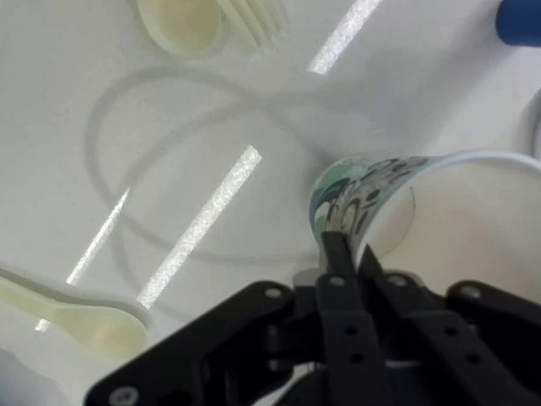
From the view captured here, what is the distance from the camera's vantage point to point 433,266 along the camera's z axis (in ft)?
0.711

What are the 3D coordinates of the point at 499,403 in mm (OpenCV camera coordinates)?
(38, 33, 75)

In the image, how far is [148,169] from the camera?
24.9cm

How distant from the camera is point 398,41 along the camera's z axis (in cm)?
24.5

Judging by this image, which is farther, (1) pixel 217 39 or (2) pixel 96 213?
(2) pixel 96 213

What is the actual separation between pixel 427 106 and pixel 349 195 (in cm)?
11.2

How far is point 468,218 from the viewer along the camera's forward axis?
0.196 meters

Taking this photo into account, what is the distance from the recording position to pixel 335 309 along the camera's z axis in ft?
0.356

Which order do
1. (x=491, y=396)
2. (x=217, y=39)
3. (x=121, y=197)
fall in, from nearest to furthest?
1. (x=491, y=396)
2. (x=217, y=39)
3. (x=121, y=197)

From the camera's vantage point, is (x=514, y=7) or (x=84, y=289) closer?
(x=514, y=7)

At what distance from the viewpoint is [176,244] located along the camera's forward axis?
26.9 cm

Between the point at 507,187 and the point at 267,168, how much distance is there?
0.128 meters

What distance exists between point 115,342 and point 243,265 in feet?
0.300

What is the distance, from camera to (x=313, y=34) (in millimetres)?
237

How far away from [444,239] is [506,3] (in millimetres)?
135

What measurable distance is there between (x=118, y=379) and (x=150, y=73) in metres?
0.177

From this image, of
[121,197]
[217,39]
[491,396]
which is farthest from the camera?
[121,197]

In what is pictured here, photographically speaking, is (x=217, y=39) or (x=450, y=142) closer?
(x=217, y=39)

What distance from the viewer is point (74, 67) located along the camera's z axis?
22.4cm

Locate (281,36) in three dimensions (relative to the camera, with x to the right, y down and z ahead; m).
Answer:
(0.006, -0.086, 0.234)

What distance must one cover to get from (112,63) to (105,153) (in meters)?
0.047

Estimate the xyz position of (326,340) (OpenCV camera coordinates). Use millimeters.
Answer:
(12, 29, 95)

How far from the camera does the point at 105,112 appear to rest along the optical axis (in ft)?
0.767
